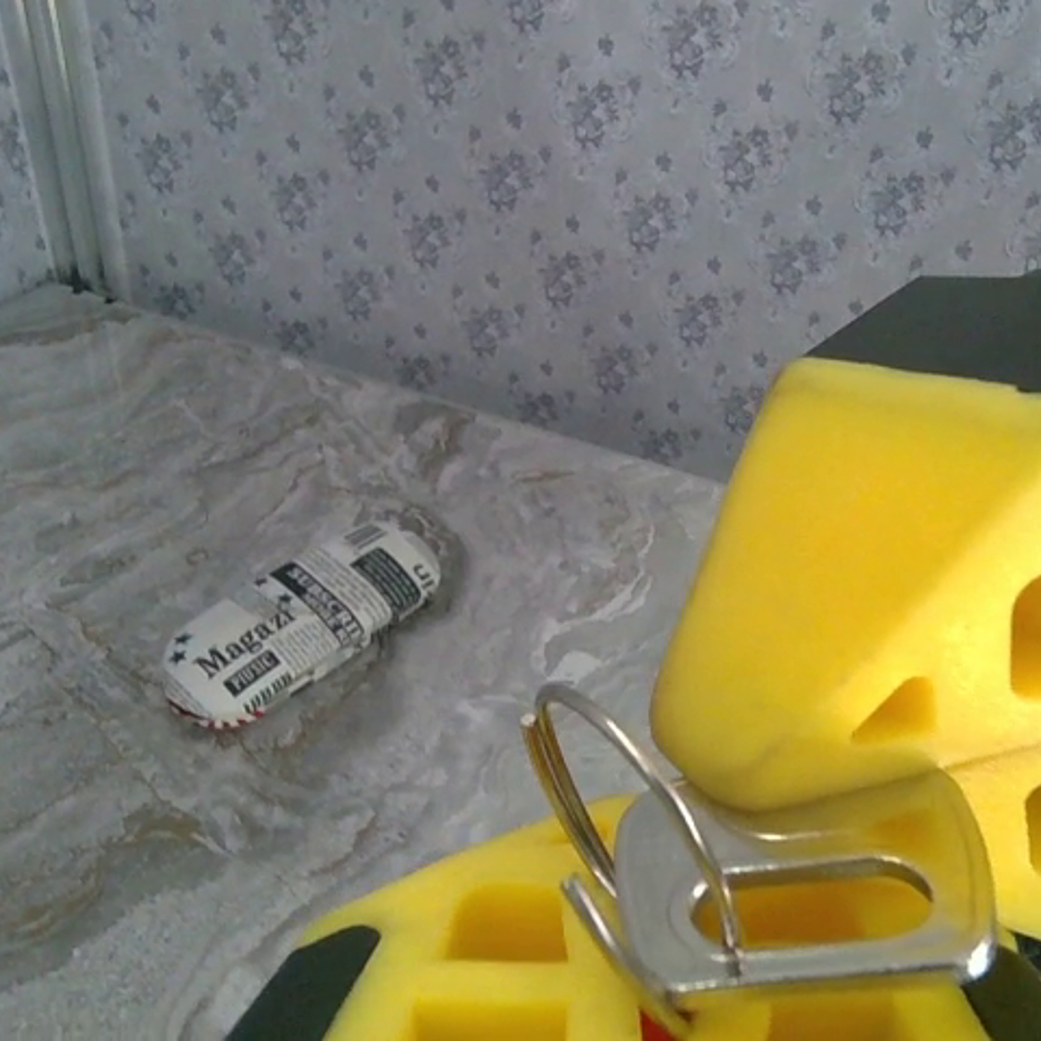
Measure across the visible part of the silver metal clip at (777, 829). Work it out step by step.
Physical size ≈ 3.1 cm
Edges: (586, 866), (961, 795)
Apparent size = sqrt((961 - 586)^2 + (866 - 795)^2) = 382 px
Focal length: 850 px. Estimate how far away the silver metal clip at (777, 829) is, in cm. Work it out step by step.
Depth = focal length * physical size / apparent size = 850 * 3.1 / 382 = 6.9 cm
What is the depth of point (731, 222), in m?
0.644
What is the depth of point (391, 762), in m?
0.430
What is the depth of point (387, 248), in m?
0.707
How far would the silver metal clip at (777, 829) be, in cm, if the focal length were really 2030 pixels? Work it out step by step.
Depth = focal length * physical size / apparent size = 2030 * 3.1 / 382 = 16.5 cm
